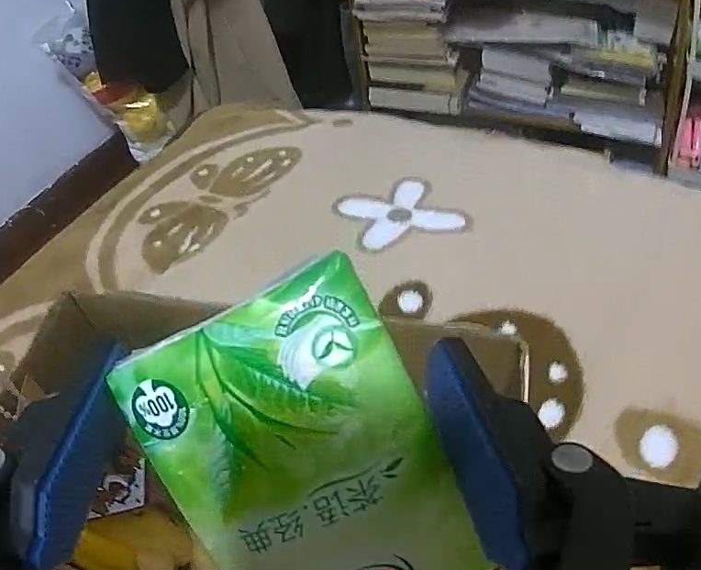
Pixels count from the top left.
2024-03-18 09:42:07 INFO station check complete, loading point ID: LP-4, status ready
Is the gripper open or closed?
Open, with its jaws apart
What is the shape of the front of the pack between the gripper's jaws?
Rectangular
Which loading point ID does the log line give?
LP-4
Let me know the depth of the green tissue pack located at (298, 454). A rough figure will do.
Roughly 4 in.
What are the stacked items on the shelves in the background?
They look like stacks of books and papers.
